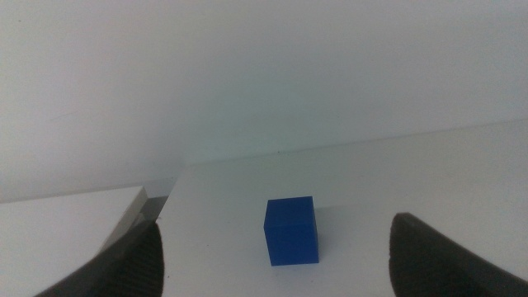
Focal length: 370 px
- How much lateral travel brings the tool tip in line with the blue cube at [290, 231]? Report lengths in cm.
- 2.3 cm to the right.
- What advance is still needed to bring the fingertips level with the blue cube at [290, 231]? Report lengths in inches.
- 8.6 in.
